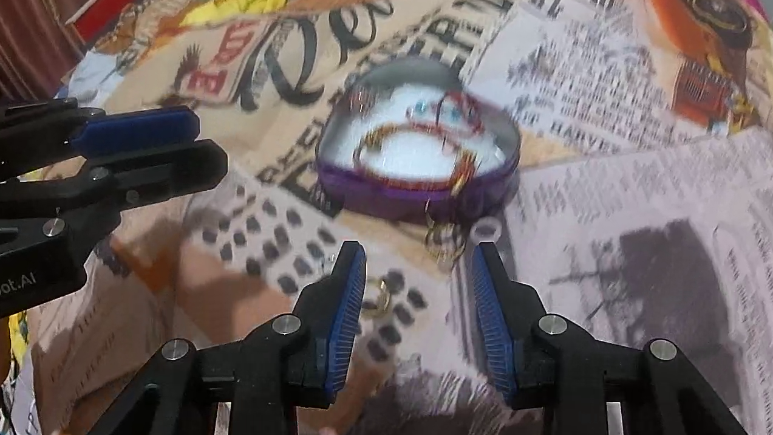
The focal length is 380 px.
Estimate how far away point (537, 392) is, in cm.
6.4
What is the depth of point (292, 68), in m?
0.299
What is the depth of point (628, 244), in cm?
16.8
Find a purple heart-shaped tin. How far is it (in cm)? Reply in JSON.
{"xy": [364, 185], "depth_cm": 16.9}
